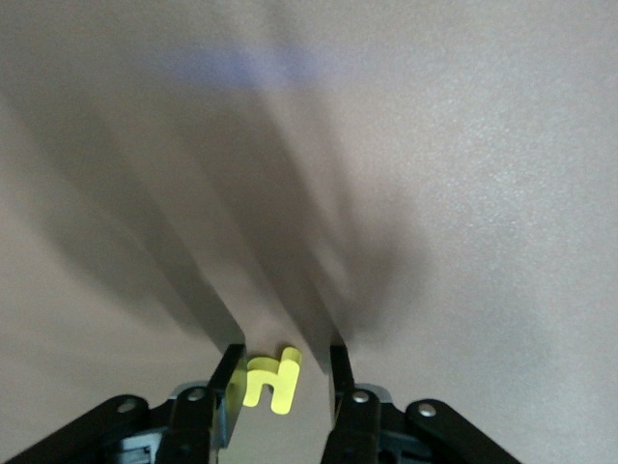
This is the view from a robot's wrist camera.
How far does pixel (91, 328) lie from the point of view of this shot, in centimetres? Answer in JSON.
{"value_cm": 16.5}
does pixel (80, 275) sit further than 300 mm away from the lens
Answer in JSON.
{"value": false}
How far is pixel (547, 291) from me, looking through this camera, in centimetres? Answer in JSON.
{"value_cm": 13.0}
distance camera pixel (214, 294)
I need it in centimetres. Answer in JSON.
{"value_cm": 14.8}
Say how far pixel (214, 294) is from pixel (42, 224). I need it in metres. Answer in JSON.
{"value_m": 0.071}
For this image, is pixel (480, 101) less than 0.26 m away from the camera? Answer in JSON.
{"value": true}
